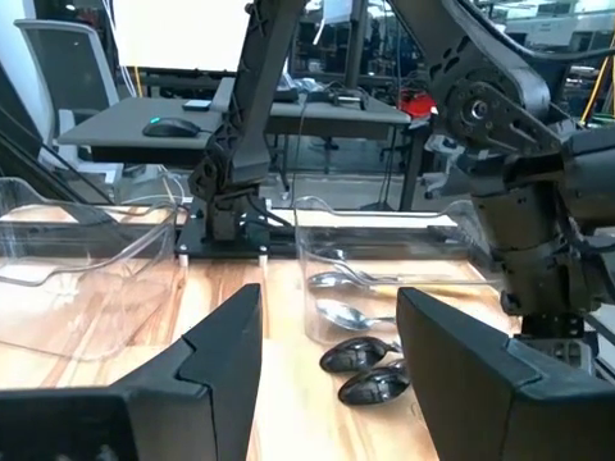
Would you say the dark spoon near (379, 383) is left or right of the gripper? -> Right.
Homework: in the wrist camera image, how far above or below the gripper axis is the dark spoon near (379, 383)? -> Down 7.8 inches.
Self-check: in my camera frame, up or down to aim at the silver spoon near (340, 313)? -> Down.
